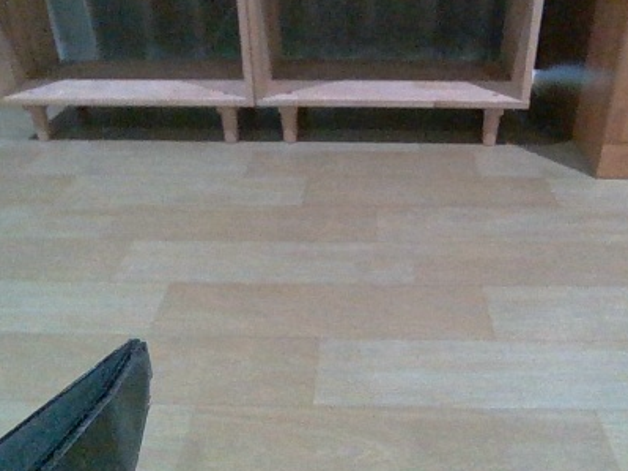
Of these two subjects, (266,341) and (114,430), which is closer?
(114,430)

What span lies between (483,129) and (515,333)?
64.8 centimetres

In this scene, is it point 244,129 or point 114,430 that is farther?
point 244,129

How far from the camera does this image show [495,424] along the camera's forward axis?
2.409ft

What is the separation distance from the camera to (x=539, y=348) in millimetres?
837

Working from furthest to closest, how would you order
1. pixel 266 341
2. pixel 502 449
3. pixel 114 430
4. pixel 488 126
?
1. pixel 488 126
2. pixel 266 341
3. pixel 502 449
4. pixel 114 430

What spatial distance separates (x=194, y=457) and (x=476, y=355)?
381 millimetres

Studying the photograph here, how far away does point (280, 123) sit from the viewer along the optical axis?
1.457 m

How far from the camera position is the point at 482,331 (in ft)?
2.860

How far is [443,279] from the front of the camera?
968 millimetres

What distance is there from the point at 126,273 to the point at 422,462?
55.4cm

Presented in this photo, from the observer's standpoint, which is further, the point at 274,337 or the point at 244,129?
the point at 244,129

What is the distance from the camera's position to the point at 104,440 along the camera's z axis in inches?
3.40

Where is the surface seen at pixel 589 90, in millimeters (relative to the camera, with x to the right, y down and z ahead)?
(568, -299, 1253)

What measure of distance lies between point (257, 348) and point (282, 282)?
0.143m

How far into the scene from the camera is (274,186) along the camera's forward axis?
122.2 cm

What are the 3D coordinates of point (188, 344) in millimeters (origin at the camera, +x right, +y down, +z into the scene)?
(-171, 149, 872)

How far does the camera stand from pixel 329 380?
2.640 ft

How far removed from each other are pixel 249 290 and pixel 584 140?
800 mm

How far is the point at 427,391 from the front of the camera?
0.781 metres

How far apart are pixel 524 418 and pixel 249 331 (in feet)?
1.257

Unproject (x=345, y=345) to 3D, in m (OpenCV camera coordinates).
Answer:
(0.044, 0.150, 0.858)

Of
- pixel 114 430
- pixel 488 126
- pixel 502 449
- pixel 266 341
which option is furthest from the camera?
pixel 488 126
